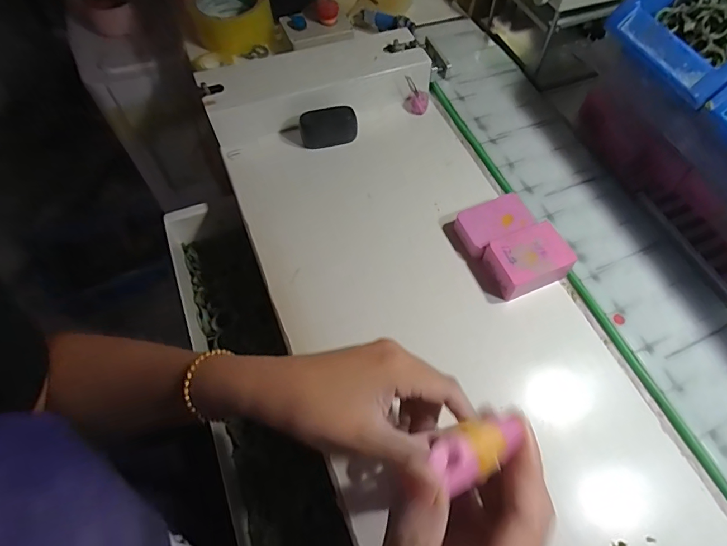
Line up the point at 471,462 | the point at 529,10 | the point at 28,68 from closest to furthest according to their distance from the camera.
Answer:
the point at 471,462
the point at 529,10
the point at 28,68

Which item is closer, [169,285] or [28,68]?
[169,285]

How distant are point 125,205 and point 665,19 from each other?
54.73 inches

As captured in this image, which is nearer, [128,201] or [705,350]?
[705,350]

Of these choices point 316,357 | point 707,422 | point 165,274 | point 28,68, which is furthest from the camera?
point 28,68

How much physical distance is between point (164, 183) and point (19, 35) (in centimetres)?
80.6

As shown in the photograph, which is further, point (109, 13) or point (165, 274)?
point (165, 274)

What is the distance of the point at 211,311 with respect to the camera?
1.608ft

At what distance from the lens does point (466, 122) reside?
49.6cm

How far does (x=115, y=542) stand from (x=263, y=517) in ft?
0.53

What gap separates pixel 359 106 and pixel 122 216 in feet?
3.58

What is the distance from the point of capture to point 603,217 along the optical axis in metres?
0.42

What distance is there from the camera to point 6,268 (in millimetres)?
1185

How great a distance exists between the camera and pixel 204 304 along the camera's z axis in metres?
0.50

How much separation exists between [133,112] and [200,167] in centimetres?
11.9

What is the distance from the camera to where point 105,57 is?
28.01 inches

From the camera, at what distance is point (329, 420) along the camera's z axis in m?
0.25

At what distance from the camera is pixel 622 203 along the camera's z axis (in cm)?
44.1

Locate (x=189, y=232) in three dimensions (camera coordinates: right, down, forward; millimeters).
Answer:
(-201, -48, 532)

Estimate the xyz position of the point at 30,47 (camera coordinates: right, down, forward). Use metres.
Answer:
(-0.880, -0.602, 1.255)

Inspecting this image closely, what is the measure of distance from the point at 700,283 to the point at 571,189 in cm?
15.2

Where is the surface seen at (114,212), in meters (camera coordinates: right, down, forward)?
(-0.723, -0.178, 1.358)

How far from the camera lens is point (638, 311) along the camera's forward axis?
368mm
